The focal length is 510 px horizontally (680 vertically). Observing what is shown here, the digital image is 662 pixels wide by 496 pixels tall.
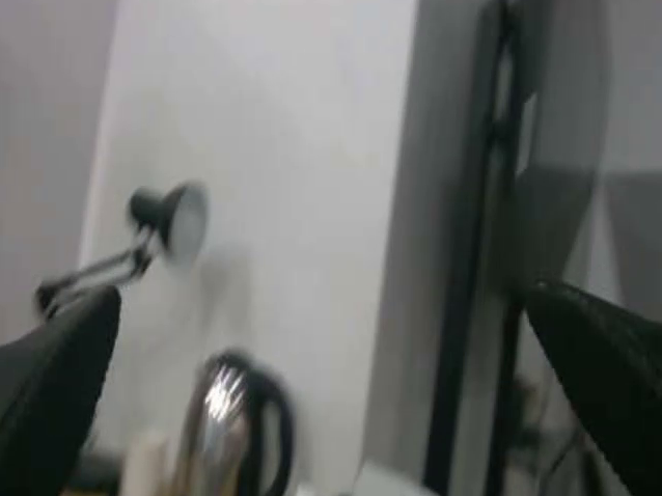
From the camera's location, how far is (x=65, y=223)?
1173 millimetres

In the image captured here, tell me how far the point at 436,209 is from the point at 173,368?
1.929 ft

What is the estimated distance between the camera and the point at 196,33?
994 mm

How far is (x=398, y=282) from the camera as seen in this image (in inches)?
34.56

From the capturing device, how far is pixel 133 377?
3.621ft

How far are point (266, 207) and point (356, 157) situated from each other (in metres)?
0.23

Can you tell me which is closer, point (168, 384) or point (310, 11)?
point (310, 11)

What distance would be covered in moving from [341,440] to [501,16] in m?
0.56

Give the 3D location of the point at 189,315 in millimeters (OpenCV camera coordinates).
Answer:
(-299, 108, 1039)

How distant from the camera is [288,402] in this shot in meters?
0.86

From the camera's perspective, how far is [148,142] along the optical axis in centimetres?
106.2

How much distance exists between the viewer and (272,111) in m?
0.90

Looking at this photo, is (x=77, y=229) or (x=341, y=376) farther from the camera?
(x=77, y=229)

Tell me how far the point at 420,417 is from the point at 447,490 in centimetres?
17.7

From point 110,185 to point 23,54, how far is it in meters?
0.28

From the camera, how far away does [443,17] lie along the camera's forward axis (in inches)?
32.79

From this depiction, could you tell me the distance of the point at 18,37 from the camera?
3.362 feet

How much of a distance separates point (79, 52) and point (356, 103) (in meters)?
0.71

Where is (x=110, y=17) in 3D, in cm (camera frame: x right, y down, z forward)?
(-52.0, -40.8, 113.9)

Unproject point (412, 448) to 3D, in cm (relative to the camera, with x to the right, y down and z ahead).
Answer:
(15.4, 29.2, 99.6)

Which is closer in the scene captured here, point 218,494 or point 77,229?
point 218,494
